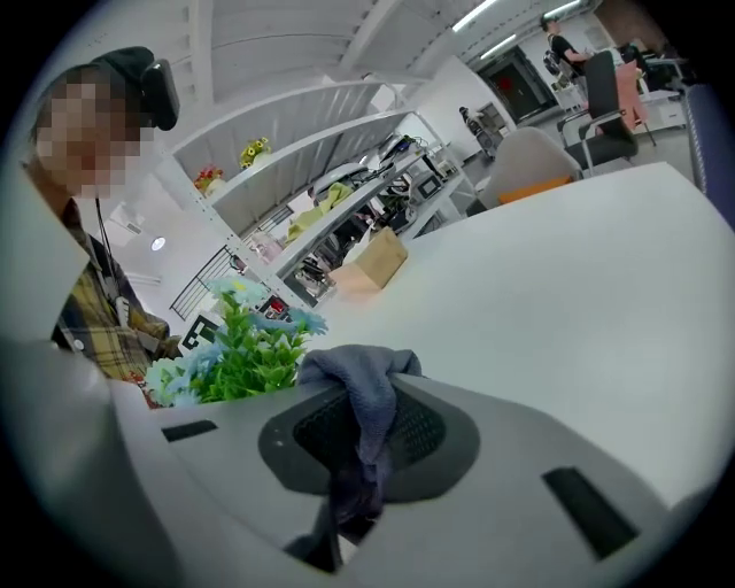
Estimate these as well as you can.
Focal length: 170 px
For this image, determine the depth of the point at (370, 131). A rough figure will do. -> 47 inches
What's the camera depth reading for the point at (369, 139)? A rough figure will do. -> 54 inches
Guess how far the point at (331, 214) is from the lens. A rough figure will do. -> 32 inches
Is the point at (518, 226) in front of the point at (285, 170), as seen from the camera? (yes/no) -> Yes
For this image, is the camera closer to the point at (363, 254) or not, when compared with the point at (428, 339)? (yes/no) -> No
